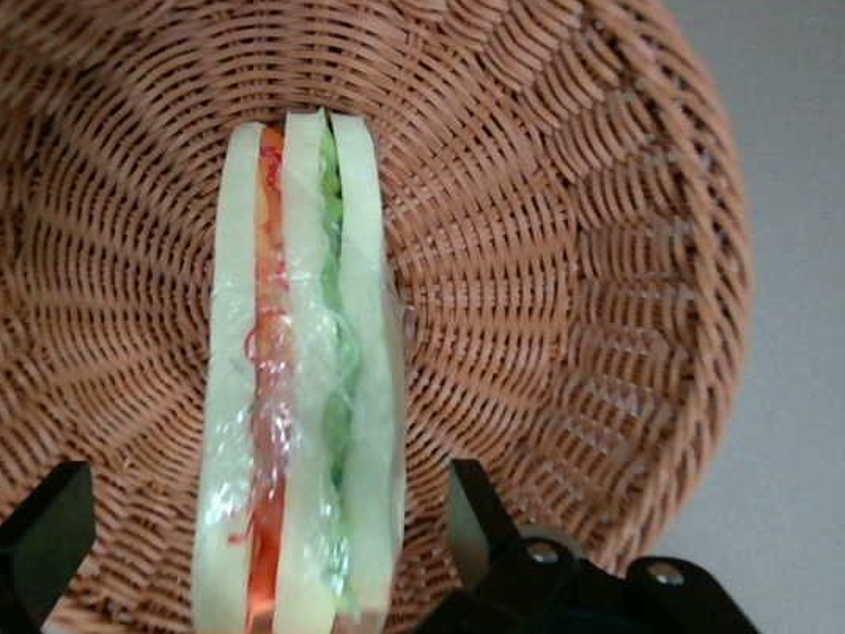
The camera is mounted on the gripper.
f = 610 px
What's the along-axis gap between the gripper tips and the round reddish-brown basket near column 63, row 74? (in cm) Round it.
8 centimeters.
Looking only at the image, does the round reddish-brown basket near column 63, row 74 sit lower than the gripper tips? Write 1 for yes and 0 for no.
0.
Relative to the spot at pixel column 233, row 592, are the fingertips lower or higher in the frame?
Higher.
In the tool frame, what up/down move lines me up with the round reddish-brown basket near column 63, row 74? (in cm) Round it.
Up by 12 centimeters.
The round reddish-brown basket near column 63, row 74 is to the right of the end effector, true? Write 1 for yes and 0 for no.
0
